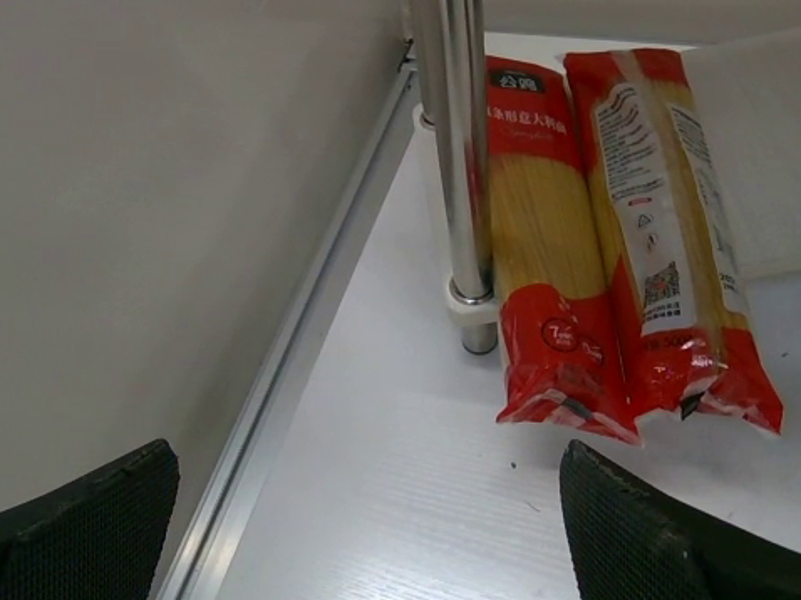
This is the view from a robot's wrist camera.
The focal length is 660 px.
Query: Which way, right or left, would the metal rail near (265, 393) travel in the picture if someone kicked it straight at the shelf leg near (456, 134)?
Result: right
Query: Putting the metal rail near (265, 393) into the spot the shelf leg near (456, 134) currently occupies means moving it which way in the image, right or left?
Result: right
